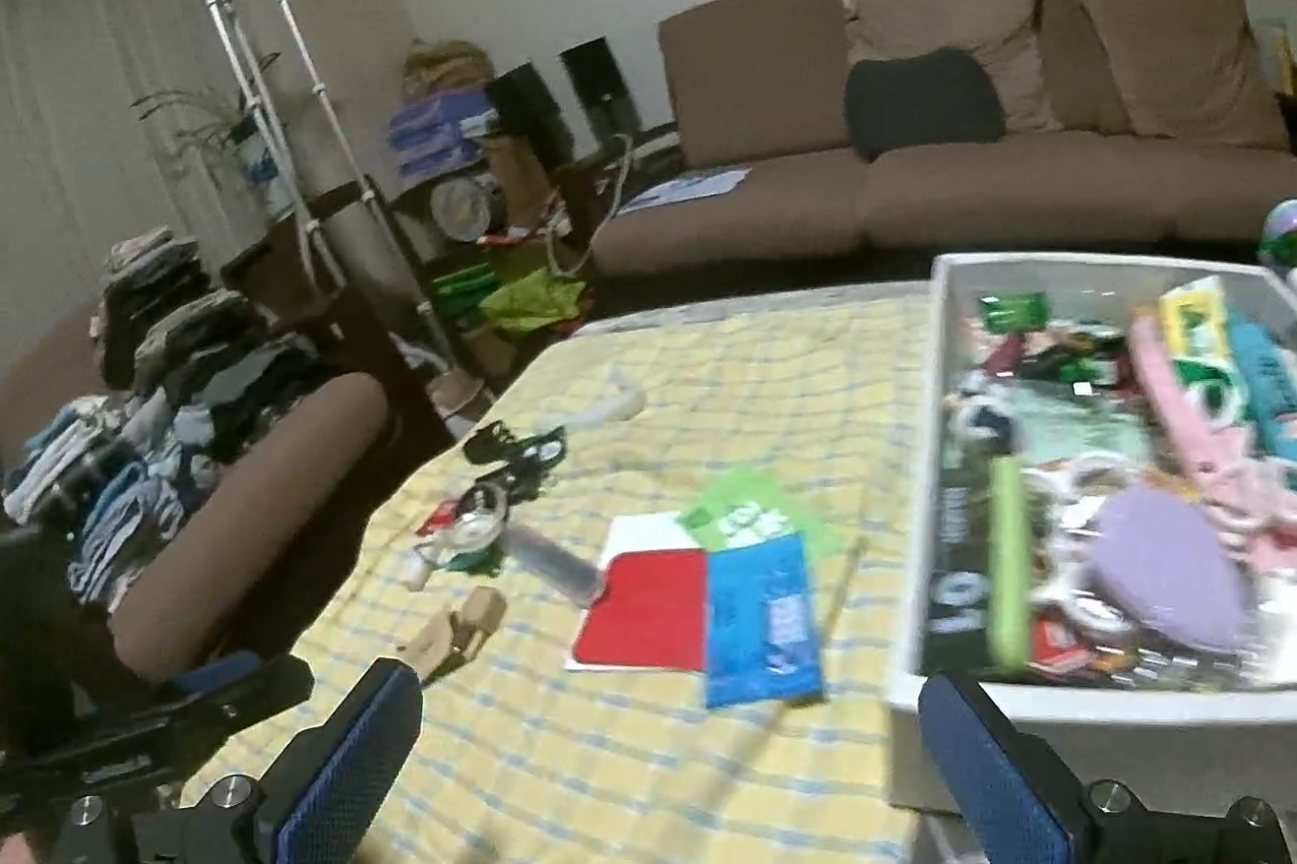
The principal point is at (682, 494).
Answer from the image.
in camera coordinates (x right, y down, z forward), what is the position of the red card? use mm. [-13, 80, 388]
